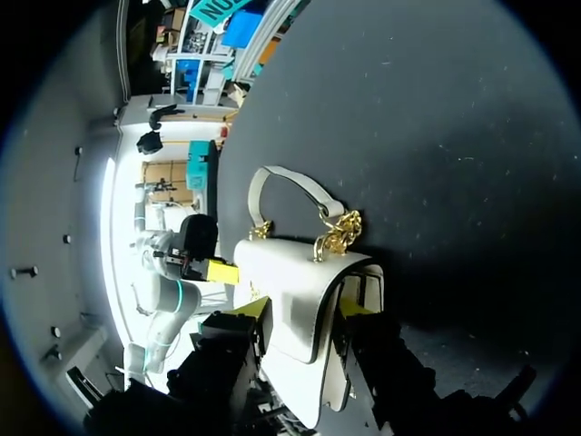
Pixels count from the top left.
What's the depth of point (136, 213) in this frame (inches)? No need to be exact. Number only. 37
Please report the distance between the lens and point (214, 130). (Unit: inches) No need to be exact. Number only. 118
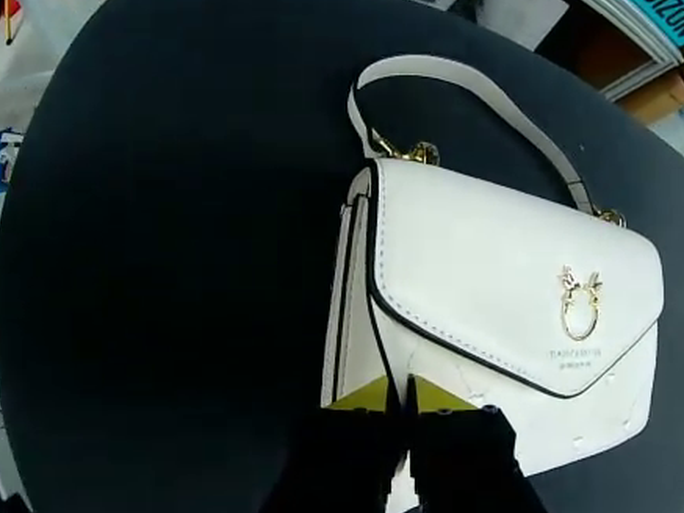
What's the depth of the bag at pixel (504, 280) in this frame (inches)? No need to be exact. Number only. 4
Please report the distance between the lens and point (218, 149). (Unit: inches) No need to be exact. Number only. 6
